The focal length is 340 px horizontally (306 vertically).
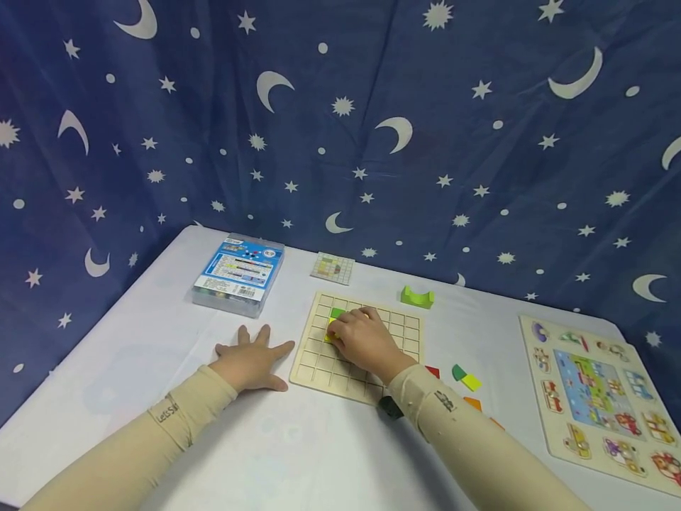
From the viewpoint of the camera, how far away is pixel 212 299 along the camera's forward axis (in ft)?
2.004

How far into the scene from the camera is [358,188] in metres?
0.653

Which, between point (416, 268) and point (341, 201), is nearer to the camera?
point (341, 201)

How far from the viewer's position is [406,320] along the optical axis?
69.6cm

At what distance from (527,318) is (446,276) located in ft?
0.608

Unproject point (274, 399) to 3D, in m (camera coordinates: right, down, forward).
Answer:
(-0.103, 0.247, 0.517)

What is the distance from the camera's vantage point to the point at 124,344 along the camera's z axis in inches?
20.79

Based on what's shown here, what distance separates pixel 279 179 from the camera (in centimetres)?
65.2

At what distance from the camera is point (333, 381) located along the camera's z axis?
563mm

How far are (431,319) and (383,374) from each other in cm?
25.3

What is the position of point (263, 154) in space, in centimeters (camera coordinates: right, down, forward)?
(-14.3, -20.8, 61.6)

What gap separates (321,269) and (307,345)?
0.724ft

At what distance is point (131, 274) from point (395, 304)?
54.0cm

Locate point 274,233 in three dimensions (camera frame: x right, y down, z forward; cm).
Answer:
(-15.2, -5.5, 77.4)

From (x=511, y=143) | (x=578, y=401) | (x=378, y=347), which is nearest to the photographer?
(x=378, y=347)

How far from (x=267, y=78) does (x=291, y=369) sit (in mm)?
516

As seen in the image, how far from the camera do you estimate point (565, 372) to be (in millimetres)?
680

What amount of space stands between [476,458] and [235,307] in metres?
0.430

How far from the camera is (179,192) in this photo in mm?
709

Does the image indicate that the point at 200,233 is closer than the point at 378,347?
No

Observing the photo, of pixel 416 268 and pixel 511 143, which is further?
pixel 416 268

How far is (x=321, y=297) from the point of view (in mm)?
696

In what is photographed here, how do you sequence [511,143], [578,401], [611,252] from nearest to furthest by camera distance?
[511,143] < [578,401] < [611,252]
